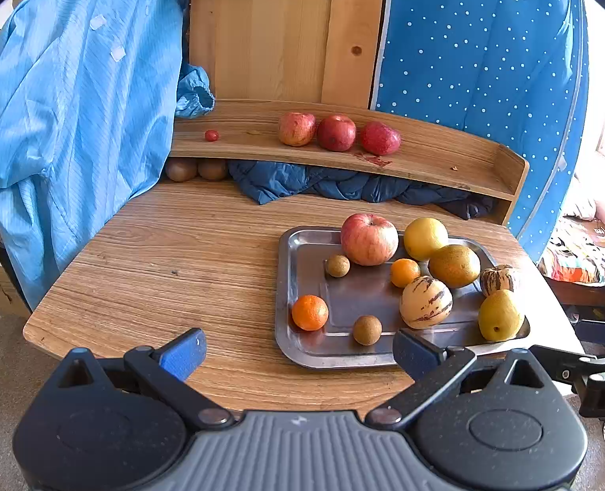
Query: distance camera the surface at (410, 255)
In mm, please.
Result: 356
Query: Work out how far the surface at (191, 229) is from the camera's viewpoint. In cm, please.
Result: 38.0
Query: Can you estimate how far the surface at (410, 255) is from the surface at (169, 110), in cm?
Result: 43.5
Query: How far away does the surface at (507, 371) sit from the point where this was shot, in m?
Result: 0.069
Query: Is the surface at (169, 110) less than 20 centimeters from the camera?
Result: no
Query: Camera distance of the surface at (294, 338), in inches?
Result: 10.0
